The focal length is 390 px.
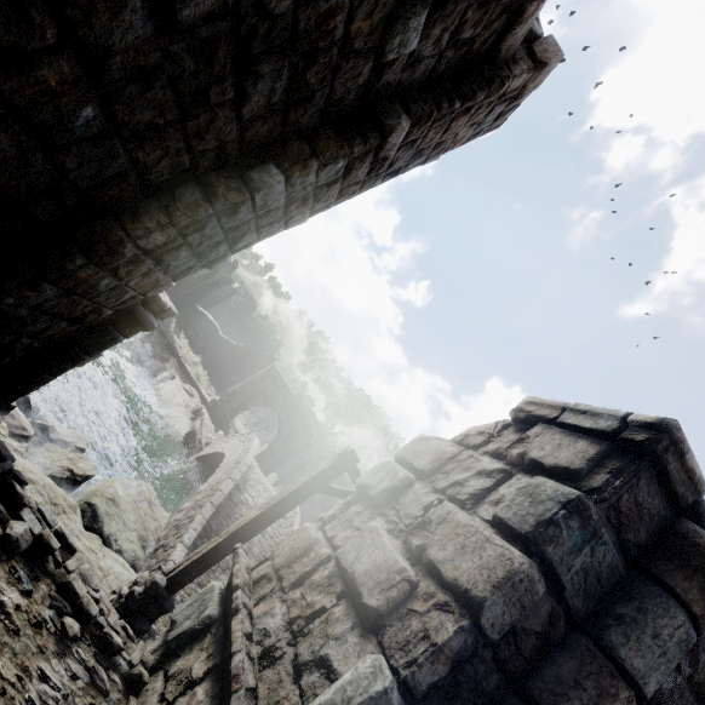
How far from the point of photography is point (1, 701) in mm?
2600

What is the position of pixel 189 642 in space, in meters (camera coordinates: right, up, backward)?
(-1.65, -2.92, -3.92)

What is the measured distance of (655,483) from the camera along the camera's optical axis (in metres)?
3.07

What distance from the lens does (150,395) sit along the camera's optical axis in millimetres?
23714

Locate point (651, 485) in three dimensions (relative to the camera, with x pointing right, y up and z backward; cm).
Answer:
(231, -103, -305)

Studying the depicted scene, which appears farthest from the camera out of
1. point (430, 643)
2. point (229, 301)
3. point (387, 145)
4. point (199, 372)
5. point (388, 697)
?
point (229, 301)

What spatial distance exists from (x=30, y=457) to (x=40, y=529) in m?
7.14

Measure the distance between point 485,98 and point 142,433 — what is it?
71.3 feet

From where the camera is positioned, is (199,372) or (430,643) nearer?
(430,643)

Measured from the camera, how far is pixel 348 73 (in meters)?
3.10

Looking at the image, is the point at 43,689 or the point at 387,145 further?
the point at 387,145

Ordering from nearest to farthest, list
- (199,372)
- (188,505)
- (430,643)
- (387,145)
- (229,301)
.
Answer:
1. (430,643)
2. (387,145)
3. (188,505)
4. (199,372)
5. (229,301)

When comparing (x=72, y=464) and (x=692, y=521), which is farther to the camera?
(x=72, y=464)

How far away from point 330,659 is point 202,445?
23.1 metres

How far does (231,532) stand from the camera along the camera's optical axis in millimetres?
6329

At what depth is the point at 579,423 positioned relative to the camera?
365 cm

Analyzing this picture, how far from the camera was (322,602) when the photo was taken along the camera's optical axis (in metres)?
3.45

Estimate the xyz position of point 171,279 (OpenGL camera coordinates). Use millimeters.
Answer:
(-1997, 806, -4217)

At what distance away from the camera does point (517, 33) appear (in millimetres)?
3841

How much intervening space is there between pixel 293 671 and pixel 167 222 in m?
3.67

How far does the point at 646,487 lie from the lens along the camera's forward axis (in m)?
3.04

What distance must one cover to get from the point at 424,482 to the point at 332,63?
401 cm

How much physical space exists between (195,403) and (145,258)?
2710 centimetres
